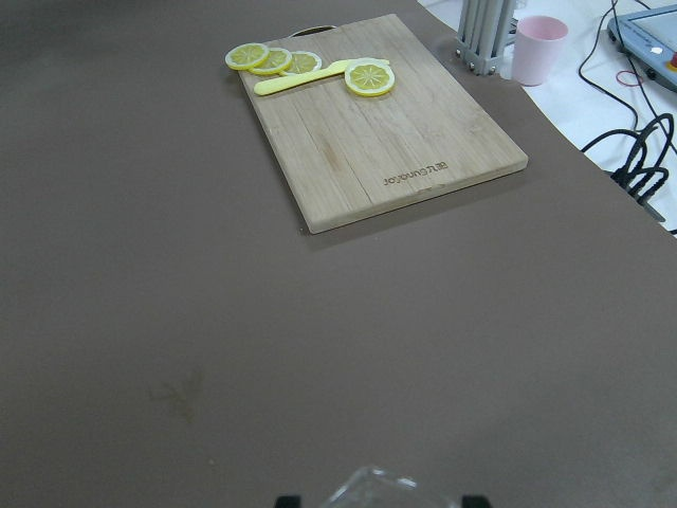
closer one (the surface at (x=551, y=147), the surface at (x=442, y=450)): surface at (x=442, y=450)
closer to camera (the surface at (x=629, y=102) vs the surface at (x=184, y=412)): surface at (x=184, y=412)
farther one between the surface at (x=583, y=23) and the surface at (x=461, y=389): surface at (x=583, y=23)
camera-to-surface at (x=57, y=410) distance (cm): 37
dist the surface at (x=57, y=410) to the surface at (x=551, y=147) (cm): 53
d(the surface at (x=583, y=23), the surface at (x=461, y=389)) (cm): 82
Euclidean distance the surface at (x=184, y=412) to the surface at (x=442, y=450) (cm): 19
